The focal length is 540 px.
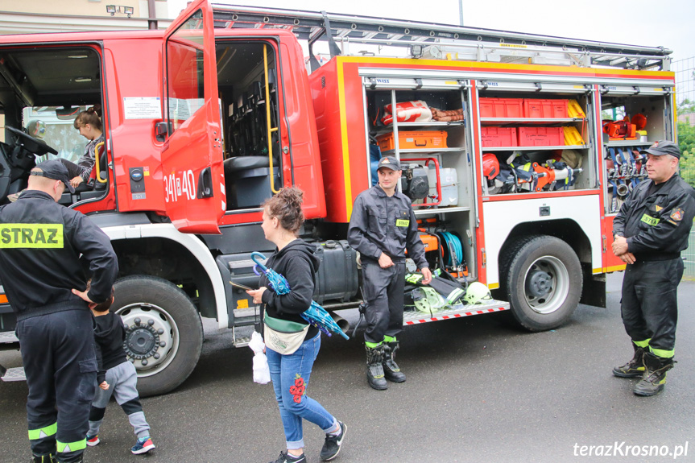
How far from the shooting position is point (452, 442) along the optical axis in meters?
3.39

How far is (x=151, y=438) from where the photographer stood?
362cm

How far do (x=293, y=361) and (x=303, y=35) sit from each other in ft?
12.0

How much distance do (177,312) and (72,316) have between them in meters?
1.44

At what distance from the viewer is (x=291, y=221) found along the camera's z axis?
284 centimetres

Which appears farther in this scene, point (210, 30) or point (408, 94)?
point (408, 94)

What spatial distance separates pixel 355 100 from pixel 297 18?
1.10m

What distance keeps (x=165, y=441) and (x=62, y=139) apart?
2865mm

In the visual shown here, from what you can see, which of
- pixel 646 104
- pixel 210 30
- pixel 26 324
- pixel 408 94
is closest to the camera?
pixel 26 324

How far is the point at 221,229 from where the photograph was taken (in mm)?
4531

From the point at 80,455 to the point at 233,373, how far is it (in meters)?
2.09

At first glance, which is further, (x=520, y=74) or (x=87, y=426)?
(x=520, y=74)

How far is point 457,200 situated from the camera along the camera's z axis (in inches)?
217

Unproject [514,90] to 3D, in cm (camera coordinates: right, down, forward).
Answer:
(172, -145, 558)

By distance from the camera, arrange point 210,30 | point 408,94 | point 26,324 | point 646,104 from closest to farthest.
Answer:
point 26,324, point 210,30, point 408,94, point 646,104

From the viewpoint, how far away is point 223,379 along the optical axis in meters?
4.75

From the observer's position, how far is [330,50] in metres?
5.05

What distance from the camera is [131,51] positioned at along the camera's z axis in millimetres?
4281

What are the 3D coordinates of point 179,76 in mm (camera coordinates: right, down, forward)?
(-1290, -1197, 4168)

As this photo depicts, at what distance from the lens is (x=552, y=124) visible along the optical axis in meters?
6.02

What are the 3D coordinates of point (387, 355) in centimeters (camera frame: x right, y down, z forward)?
(34, 105, 459)

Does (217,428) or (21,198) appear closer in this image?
(21,198)

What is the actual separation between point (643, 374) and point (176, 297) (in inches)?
146
